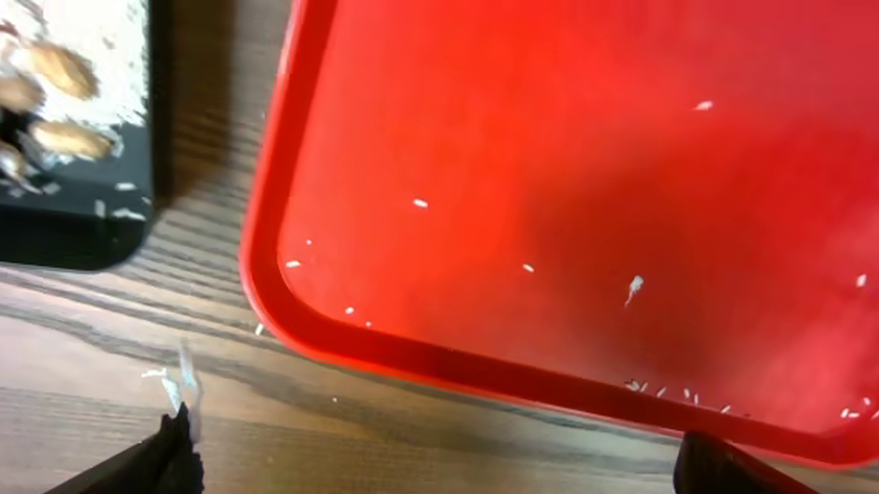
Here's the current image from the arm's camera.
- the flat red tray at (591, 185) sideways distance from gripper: Right 2.9 inches.
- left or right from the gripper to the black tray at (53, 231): Left.
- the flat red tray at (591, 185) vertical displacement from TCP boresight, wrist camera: Up 0.3 inches.
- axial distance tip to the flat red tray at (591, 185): 6.3 inches.
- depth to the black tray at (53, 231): 8.0 inches.
